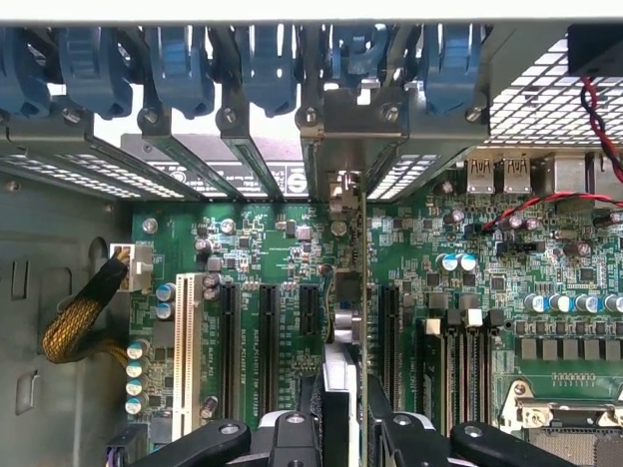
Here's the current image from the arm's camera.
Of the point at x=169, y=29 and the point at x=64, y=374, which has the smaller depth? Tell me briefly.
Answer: the point at x=169, y=29
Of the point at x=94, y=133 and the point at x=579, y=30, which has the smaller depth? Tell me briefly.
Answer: the point at x=579, y=30
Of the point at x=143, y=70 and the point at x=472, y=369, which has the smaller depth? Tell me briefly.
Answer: the point at x=143, y=70
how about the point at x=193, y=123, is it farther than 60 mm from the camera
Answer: Yes
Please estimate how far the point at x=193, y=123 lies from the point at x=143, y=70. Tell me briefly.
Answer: Somewhere around 17 mm.
